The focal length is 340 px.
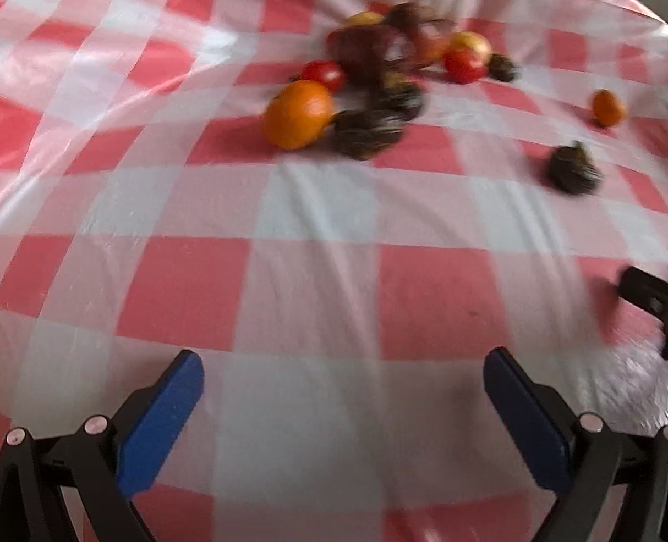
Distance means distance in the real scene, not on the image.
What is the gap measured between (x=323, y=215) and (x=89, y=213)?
0.145 meters

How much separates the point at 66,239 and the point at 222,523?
17.1 centimetres

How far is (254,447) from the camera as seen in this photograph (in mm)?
103

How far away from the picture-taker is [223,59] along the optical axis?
0.284 metres

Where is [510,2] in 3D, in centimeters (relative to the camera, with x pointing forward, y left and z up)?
(24.4, -19.3, 29.4)

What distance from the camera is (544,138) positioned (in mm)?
221

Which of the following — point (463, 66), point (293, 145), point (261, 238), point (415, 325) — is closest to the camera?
point (415, 325)

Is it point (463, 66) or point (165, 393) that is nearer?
point (165, 393)

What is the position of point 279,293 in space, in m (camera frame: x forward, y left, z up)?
(0.138, 0.022, -0.009)

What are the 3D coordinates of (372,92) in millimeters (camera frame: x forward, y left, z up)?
(212, -26, 124)

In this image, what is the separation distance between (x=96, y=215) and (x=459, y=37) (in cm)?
34.6

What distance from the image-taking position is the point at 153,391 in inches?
3.23

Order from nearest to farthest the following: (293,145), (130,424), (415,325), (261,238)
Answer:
(130,424) → (415,325) → (261,238) → (293,145)

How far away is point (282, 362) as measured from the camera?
0.121 metres

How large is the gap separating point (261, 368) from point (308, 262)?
5.1cm

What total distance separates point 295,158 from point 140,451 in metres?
0.168

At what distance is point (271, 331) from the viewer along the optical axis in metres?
0.129

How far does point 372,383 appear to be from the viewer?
0.384 ft

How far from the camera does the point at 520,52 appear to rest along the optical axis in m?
0.290

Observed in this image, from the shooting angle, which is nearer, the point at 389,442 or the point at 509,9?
the point at 389,442

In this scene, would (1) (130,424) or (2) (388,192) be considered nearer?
(1) (130,424)

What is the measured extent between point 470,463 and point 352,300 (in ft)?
0.260

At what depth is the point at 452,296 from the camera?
13.8 centimetres
